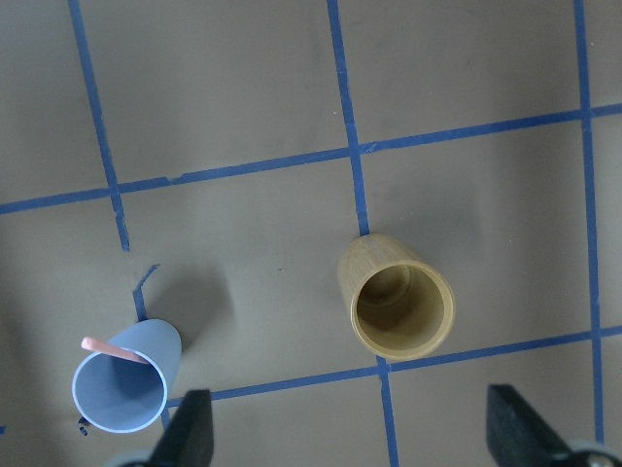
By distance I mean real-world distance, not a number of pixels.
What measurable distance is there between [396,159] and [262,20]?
0.185 m

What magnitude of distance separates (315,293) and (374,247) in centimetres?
10.7

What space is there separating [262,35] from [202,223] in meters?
0.193

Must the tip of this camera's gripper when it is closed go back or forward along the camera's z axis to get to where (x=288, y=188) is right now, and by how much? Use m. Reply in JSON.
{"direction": "forward", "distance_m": 0.297}

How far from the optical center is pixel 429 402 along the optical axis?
1.647 ft

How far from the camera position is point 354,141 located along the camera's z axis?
0.450 metres

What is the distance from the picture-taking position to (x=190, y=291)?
0.473 m

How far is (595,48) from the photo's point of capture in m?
0.440

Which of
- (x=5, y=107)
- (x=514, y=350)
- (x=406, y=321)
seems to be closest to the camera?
(x=406, y=321)

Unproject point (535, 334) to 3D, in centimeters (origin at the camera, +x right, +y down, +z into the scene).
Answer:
(24.0, 11.4, 49.2)

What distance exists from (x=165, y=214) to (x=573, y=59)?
0.436 meters

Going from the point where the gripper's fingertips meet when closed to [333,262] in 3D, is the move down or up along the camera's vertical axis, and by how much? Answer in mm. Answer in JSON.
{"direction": "up", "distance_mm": 27}

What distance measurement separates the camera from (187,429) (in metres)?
0.118

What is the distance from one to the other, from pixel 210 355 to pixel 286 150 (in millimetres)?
234

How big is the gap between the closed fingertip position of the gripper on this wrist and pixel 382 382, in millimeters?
359

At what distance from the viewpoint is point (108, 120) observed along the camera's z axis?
441 mm

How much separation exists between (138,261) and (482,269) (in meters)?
0.361

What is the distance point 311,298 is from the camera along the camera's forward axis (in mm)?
477

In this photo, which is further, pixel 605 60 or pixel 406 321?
pixel 605 60

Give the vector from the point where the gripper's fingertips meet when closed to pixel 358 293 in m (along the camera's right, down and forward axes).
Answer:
(0.021, -0.012, 0.187)

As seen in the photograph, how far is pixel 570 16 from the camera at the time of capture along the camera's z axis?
1.425 feet

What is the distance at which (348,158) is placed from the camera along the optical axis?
45.3 cm

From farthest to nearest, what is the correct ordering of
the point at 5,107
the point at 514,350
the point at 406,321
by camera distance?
1. the point at 514,350
2. the point at 5,107
3. the point at 406,321

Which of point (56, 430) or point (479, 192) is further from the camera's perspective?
point (56, 430)

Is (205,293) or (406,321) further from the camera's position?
(205,293)

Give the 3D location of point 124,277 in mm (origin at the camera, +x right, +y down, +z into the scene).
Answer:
(-200, 49, 469)

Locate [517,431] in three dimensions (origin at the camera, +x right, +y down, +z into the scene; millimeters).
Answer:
(55, 55, 123)
